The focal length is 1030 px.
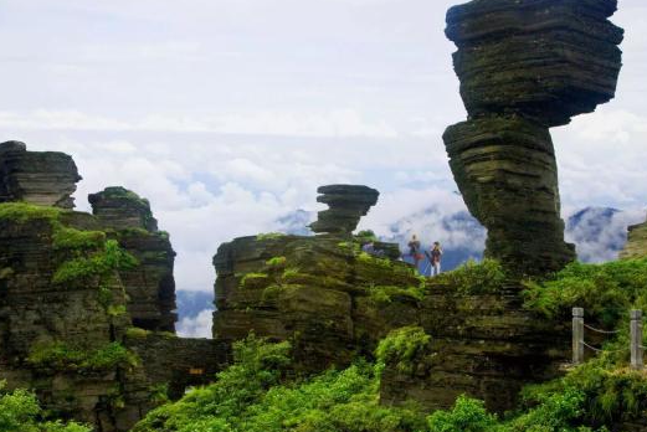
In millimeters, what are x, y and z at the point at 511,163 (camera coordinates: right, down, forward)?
(4929, -1387, 27233)

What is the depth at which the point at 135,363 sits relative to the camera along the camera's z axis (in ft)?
134

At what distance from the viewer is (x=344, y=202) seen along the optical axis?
4840cm

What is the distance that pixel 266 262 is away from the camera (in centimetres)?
4802

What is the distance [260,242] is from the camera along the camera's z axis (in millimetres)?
51887

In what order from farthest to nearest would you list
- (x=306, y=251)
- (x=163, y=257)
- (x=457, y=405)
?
(x=163, y=257)
(x=306, y=251)
(x=457, y=405)

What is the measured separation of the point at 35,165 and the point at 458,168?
2399 centimetres

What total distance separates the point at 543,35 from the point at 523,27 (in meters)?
0.59

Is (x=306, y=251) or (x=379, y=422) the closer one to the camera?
(x=379, y=422)

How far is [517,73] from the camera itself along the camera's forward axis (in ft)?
89.2

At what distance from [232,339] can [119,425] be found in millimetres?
7749

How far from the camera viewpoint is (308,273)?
1535 inches

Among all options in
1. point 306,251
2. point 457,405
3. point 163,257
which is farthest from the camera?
point 163,257

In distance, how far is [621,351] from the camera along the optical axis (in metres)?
22.6

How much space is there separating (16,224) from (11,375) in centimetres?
592

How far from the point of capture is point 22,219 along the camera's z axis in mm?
40487

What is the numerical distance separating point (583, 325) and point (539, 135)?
18.9 ft

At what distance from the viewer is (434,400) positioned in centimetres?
2658

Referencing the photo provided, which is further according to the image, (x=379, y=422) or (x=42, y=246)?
(x=42, y=246)

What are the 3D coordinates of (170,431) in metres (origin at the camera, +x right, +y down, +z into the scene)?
(-5.34, 7.53, 35.96)

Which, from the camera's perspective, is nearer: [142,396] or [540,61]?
[540,61]

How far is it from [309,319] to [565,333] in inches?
582

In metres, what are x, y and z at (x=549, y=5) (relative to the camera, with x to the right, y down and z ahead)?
(5.81, -5.41, 26.66)
